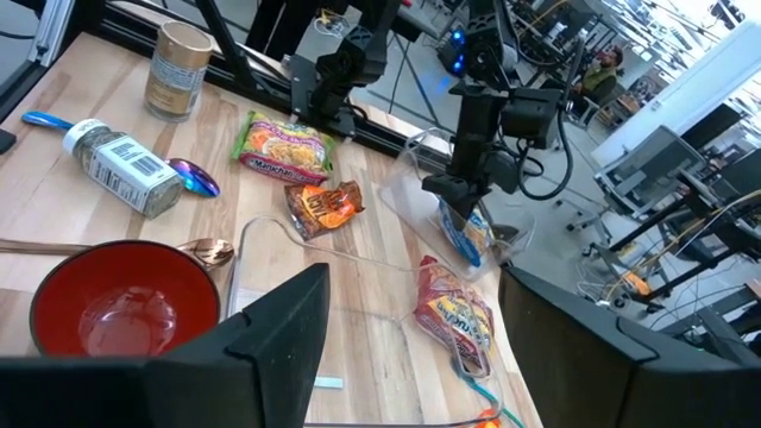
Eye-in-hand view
Q1. Does the left side of the frame lie nearer to the white cap near <88, 124> than the right side does?
A1. yes

Q2. If the jar near <120, 164> were reflected across the gripper in the camera view, which side of the gripper would it end up on, right or left?
A2. right

Q3. If someone accidentally deleted half the image and the jar near <120, 164> vanished, which half went, left or right?
A3. left

